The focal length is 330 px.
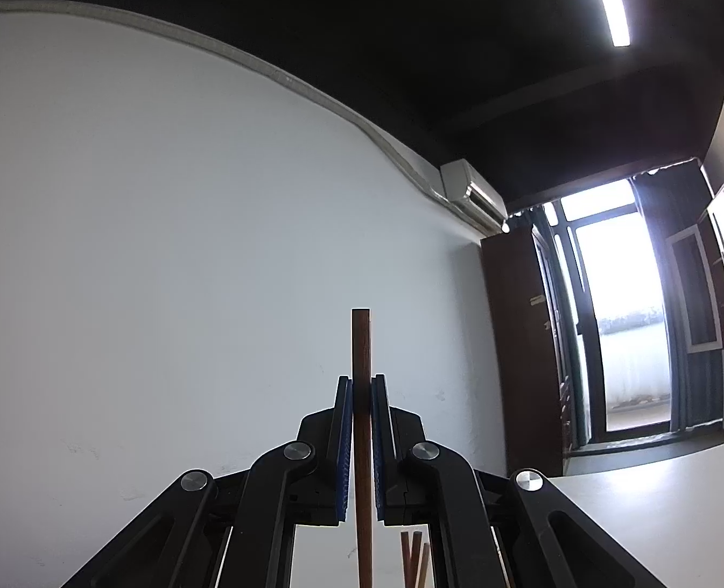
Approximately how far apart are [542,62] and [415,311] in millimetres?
1679

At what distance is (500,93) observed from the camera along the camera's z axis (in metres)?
1.662

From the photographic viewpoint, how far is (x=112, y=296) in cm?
55.0

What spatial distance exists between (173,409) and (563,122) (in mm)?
2595

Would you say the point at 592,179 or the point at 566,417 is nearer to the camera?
the point at 566,417

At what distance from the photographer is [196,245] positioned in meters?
0.732

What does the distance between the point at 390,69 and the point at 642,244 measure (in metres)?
2.393

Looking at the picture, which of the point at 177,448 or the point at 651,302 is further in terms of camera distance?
the point at 651,302

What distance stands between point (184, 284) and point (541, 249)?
2097 mm

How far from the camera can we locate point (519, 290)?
190.6 cm

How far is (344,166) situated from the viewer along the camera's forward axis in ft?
4.107

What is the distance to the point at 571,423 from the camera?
1951mm

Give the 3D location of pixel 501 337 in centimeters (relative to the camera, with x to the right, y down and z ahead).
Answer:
(89.5, 27.3, 197.0)

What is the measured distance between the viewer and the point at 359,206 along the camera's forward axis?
1.265 metres

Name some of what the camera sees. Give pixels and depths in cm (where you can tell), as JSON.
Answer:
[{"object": "bright balcony door", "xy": [626, 313], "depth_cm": 212.6}, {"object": "dark brown chopstick", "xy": [361, 345]}]

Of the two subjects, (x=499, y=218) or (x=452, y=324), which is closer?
(x=452, y=324)

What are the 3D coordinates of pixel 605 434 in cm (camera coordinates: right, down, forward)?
(212.4, 120.4, 210.0)

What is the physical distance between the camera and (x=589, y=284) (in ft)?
7.836
